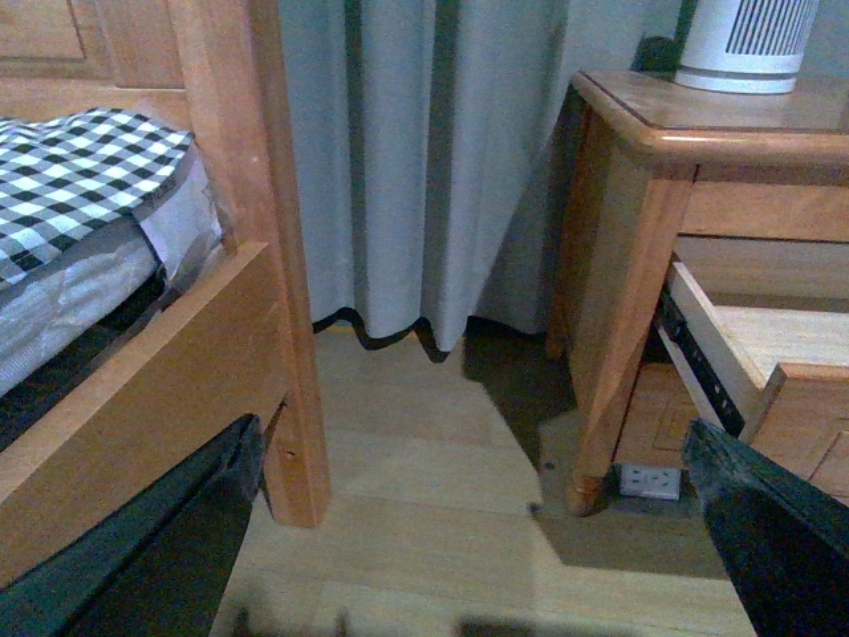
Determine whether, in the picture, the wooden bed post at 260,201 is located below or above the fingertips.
Above.
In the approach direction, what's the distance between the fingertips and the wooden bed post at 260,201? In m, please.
0.343 m.
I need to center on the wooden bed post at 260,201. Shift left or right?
Left.
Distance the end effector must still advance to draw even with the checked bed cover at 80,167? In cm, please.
25.4 cm.
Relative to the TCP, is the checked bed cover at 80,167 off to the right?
No.
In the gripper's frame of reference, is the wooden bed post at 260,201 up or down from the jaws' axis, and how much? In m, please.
Down by 0.057 m.
